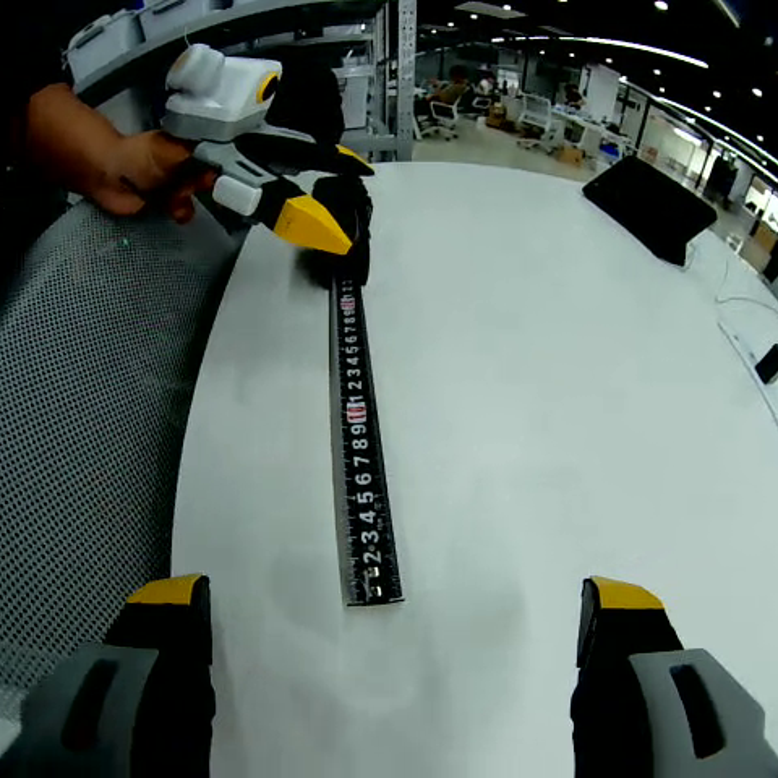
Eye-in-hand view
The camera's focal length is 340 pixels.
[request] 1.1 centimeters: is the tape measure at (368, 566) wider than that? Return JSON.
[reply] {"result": true}
